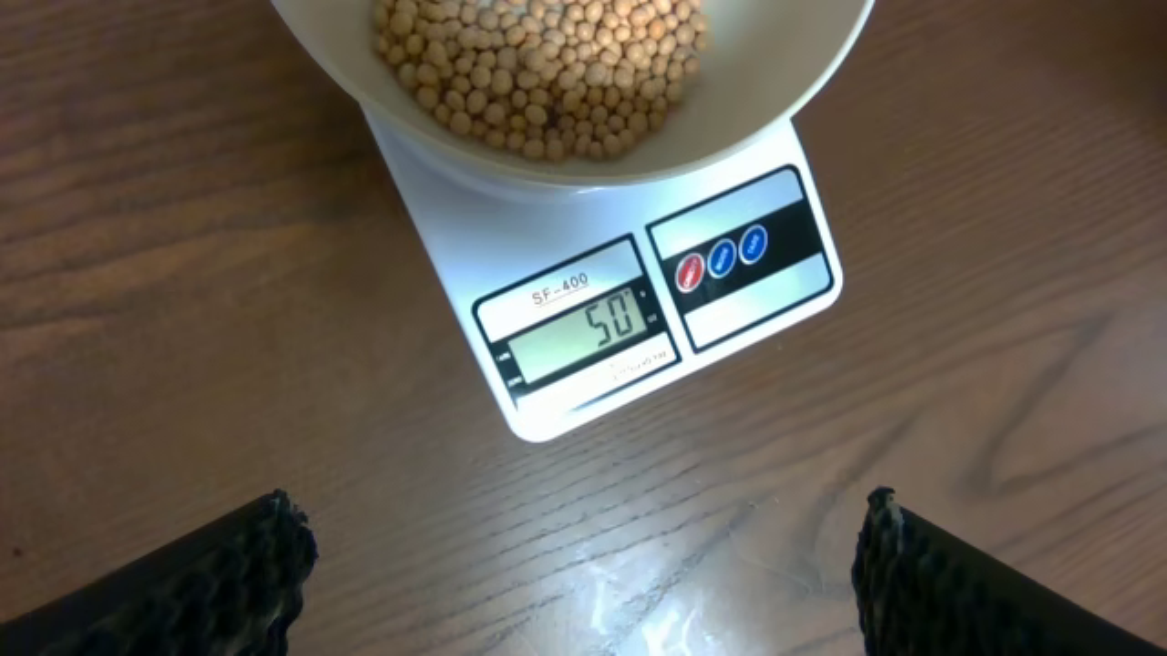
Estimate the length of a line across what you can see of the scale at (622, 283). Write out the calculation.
Real span: about 15.1 cm
Edge pixels: (444, 285), (793, 127)
Span in the image = sqrt((793 - 444)^2 + (285 - 127)^2) = 383 px
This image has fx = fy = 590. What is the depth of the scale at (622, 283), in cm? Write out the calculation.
Distance from the camera = focal length * real span / span in the image = 590 * 15.1 / 383 = 23.3 cm
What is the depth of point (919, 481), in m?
0.272
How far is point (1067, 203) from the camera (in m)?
0.281
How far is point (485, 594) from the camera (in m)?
0.245
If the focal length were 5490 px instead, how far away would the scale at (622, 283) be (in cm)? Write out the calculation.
Distance from the camera = focal length * real span / span in the image = 5490 * 15.1 / 383 = 216.4 cm
